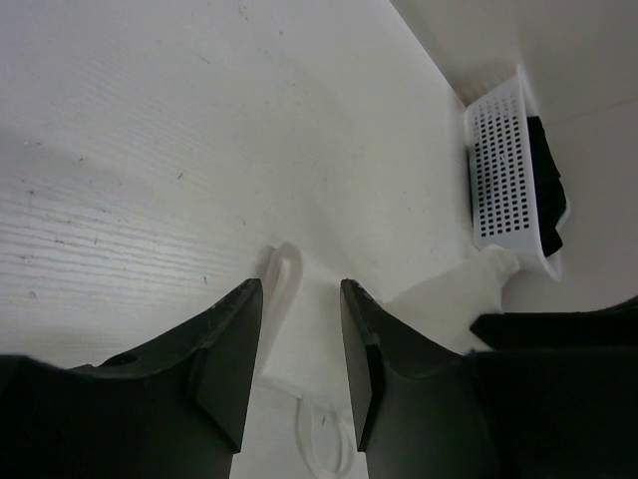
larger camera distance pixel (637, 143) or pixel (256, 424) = pixel (637, 143)
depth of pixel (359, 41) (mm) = 436
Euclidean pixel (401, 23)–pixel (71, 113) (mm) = 490
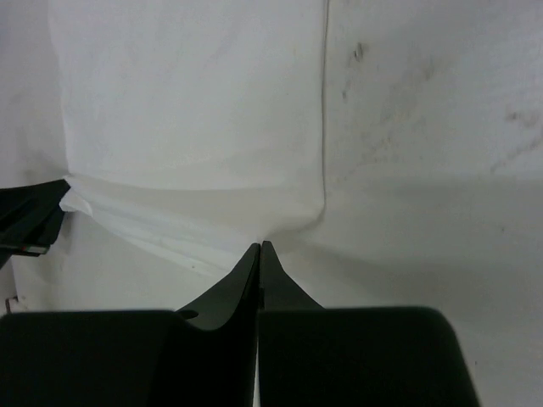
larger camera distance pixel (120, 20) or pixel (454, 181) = pixel (120, 20)
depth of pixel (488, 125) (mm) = 121
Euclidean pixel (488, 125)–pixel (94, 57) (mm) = 327
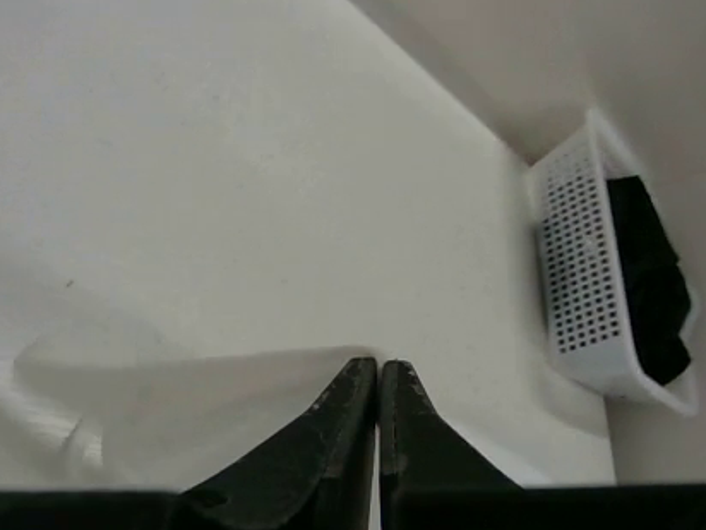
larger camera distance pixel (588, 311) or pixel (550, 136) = pixel (550, 136)
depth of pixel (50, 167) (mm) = 352
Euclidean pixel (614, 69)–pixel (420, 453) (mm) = 756
